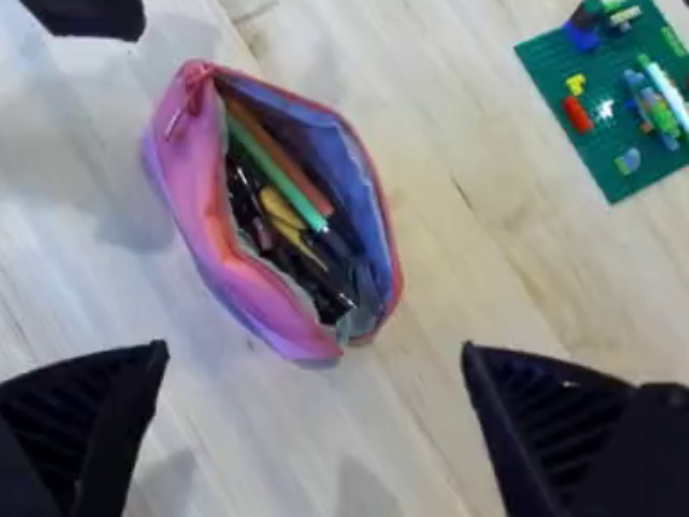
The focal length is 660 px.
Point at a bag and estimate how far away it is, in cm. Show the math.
Location: (254, 152)
Endpoints: (208, 64), (348, 340)
Size in pixels = sqrt((348 - 208)**2 + (340 - 64)**2) = 309 px
Actual size ~ 19.9 cm
Depth = focal length * actual size / size in pixels = 660 * 19.9 / 309 = 42.5 cm
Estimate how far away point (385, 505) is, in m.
0.461
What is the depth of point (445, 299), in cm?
50.6
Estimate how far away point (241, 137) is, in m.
0.448
